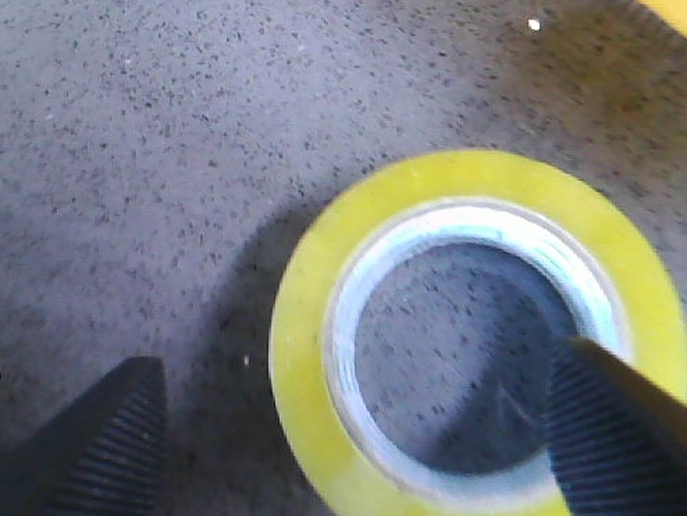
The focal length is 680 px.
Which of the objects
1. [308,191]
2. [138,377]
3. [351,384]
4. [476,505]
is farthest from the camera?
[308,191]

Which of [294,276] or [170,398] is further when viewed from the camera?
[170,398]

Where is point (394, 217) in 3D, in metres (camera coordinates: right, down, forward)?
(0.015, -0.012, 0.205)

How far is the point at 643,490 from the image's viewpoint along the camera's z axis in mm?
85

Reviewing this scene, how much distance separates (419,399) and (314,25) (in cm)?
15.2

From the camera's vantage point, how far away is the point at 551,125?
0.25m

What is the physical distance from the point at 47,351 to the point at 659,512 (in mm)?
226

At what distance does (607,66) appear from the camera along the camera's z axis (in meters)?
0.25

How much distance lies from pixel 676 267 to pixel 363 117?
125mm

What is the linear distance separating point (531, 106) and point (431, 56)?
4.4 centimetres

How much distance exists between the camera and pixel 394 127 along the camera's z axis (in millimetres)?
259

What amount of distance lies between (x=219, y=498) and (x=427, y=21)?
191mm

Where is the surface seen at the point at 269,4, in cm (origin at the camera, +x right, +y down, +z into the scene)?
(-3.1, -10.5, 27.9)

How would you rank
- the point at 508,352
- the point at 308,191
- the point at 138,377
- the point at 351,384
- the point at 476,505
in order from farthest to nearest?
the point at 308,191
the point at 508,352
the point at 351,384
the point at 476,505
the point at 138,377

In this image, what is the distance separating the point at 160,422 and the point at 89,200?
182 millimetres

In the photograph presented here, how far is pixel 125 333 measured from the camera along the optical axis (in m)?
0.26

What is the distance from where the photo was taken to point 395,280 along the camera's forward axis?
0.25 meters

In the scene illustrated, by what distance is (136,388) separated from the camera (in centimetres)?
10.1

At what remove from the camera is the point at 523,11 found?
0.26 m

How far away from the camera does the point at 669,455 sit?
7.8 centimetres

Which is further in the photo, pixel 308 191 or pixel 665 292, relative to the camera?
pixel 308 191

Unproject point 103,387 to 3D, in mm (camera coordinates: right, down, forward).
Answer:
(-34, 18, 100)

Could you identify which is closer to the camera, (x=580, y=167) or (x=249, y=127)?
(x=580, y=167)
